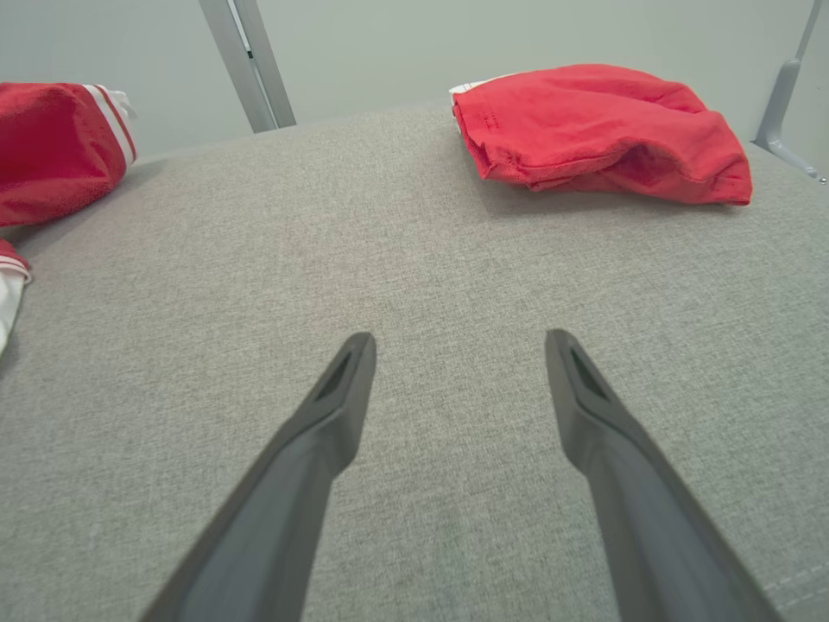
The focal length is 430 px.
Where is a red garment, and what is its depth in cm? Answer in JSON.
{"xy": [12, 152], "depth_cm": 27.8}
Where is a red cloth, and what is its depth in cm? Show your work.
Position in the image: (599, 128)
Edge pixels: (456, 118), (739, 142)
Size in the image = √((739 − 456)² + (142 − 118)²) = 284 px
True size ≈ 16.4 cm
Distance from the camera = focal length × true size ÷ size in the image = 430 × 16.4 ÷ 284 = 24.8 cm
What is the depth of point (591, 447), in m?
0.08
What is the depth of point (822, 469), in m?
0.15
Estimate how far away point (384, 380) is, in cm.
18.4
